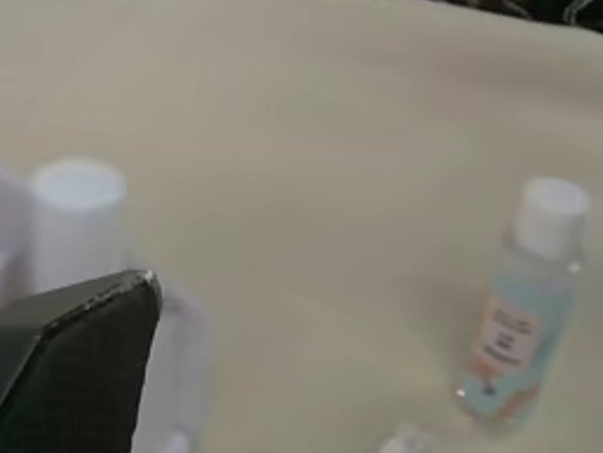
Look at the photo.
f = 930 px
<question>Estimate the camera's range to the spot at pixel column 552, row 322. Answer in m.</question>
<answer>0.328 metres, roughly.</answer>
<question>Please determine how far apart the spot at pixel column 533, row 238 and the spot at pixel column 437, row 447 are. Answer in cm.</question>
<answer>The distance is about 9.2 centimetres.</answer>
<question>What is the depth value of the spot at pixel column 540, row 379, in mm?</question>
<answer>Close to 346 millimetres.</answer>
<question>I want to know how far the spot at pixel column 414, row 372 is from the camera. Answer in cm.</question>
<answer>38.1 centimetres from the camera.</answer>
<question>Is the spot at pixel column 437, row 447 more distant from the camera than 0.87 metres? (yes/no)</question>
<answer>No</answer>
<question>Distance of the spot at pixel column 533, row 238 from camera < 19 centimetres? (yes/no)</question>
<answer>No</answer>
